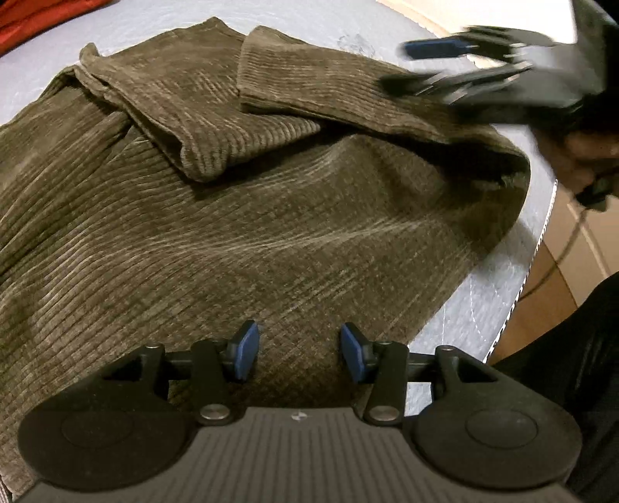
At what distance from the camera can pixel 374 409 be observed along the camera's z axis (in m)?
0.06

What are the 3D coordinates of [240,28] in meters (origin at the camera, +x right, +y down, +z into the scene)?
(-0.106, -0.410, 0.380)

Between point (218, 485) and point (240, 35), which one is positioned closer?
point (218, 485)

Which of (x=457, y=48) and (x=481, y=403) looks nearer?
(x=481, y=403)

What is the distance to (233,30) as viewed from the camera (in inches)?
13.98

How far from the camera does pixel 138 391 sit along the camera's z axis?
6.4 centimetres

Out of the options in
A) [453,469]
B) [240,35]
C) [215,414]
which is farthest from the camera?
[240,35]

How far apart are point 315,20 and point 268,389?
69.3 cm

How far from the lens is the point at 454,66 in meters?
0.59

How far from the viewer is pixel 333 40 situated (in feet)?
1.41

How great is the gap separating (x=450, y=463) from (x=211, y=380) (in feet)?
0.22

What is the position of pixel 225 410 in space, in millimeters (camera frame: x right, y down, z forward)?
(-18, 37, 63)

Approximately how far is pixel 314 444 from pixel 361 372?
48 mm

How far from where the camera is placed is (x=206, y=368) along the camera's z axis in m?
0.08

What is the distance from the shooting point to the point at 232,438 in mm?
54

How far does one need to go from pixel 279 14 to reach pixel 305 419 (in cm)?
69.9

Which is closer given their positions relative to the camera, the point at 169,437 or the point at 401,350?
the point at 169,437

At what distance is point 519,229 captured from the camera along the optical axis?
12.22 inches

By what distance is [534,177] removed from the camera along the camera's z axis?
0.42 meters

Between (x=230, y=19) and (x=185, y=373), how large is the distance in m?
0.59

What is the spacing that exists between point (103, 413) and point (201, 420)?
2.6 centimetres

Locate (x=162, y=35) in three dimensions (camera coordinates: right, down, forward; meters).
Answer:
(-0.217, -0.355, 0.312)

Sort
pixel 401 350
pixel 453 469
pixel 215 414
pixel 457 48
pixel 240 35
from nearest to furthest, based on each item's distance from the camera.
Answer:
1. pixel 453 469
2. pixel 215 414
3. pixel 401 350
4. pixel 457 48
5. pixel 240 35
